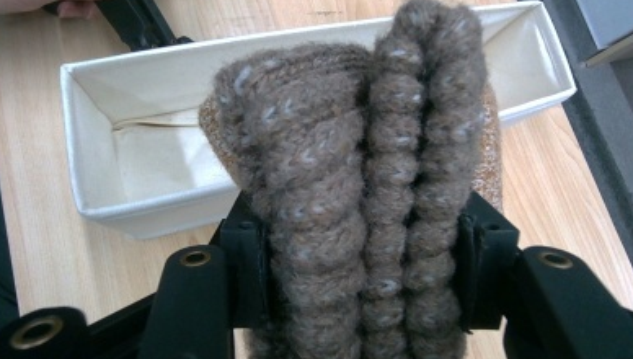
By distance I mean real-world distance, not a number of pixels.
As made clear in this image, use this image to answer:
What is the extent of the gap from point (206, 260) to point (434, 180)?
0.05 metres

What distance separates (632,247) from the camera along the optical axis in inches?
44.20

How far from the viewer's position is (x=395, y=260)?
0.07 m

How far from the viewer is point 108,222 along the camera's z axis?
216 millimetres

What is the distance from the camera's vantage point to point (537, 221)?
1.292ft

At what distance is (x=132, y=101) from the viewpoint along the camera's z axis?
27.4 cm

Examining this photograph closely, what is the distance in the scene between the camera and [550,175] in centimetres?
41.2

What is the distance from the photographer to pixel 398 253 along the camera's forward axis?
0.245ft

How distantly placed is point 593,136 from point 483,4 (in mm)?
1043

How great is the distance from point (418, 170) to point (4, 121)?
351 mm

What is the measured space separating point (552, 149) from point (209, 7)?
1.381 feet

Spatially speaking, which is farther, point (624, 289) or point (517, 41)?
point (624, 289)

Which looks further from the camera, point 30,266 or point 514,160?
point 514,160

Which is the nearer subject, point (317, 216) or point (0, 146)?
point (317, 216)

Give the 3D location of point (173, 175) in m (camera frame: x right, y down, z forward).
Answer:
(-0.122, -0.004, 0.304)

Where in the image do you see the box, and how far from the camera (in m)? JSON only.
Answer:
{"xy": [139, 167], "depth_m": 0.298}

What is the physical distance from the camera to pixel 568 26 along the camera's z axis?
130.3 centimetres

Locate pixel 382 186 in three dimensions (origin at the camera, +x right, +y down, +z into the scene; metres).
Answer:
(0.014, 0.001, 0.073)
